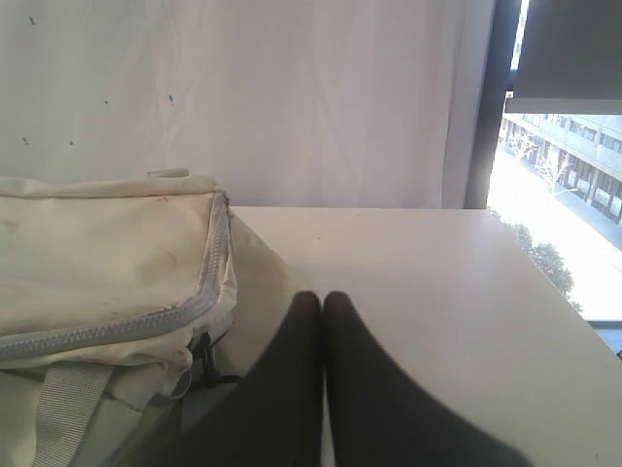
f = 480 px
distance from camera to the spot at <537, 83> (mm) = 1020
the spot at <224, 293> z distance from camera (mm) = 343
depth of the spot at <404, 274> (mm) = 582
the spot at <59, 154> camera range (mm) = 778
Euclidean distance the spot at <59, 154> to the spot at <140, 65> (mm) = 200
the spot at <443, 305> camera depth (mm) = 521
